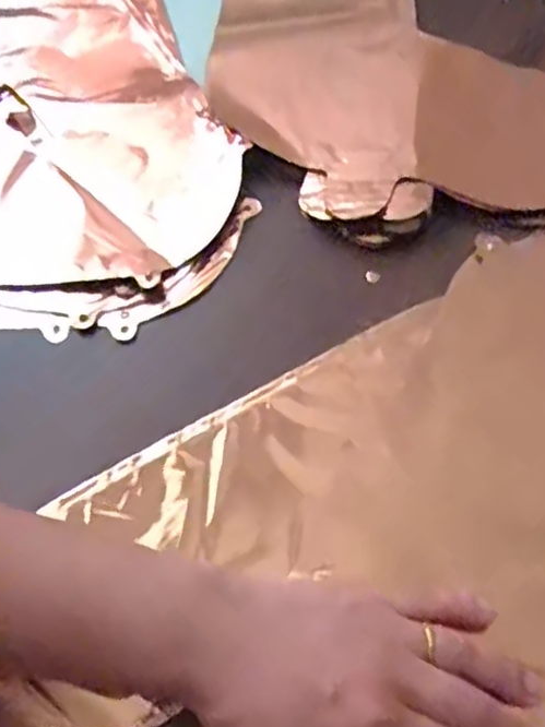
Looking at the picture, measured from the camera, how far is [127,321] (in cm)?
40.4

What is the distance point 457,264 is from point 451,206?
0.036m

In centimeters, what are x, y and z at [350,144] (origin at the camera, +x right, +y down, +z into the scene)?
(5.1, -14.4, 46.5)

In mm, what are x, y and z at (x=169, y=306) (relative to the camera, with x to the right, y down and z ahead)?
(-60, -33, 413)

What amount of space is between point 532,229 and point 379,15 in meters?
0.208

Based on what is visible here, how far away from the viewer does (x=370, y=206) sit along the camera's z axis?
42.0 cm

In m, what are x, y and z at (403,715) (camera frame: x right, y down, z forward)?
(0.051, 0.136, 0.267)

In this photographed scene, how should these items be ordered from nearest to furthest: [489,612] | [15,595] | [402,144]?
1. [15,595]
2. [489,612]
3. [402,144]

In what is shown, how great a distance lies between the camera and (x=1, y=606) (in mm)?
269

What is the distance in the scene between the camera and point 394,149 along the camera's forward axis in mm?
466

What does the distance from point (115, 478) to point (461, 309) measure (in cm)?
21.3

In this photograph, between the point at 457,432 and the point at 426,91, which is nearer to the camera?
the point at 457,432

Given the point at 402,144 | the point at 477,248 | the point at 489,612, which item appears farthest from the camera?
the point at 402,144

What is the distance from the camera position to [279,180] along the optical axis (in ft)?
1.485

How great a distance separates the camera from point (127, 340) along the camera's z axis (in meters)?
0.403

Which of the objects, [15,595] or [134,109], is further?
[134,109]

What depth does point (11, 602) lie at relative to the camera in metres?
0.271

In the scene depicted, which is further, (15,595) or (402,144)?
(402,144)

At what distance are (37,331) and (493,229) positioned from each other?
0.275 meters

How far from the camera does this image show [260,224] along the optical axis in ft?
1.438

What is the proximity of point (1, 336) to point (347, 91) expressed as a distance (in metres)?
0.276

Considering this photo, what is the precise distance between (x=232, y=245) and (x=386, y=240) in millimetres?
93

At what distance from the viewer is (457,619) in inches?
12.13
